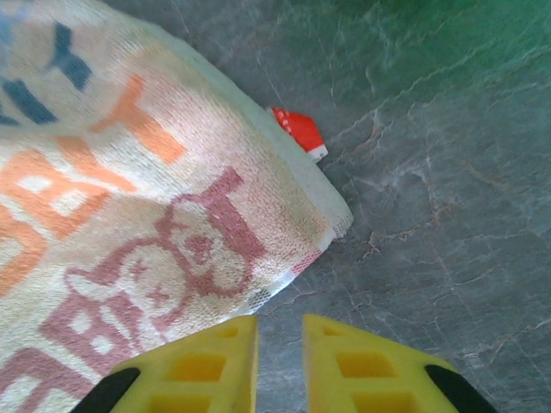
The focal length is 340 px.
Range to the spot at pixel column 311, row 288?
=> Its depth is about 6.6 in.
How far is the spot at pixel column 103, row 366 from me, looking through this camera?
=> 6.3 in from the camera.
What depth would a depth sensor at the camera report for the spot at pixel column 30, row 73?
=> Approximately 6.4 in.
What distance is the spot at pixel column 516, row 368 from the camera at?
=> Roughly 6.1 in from the viewpoint.
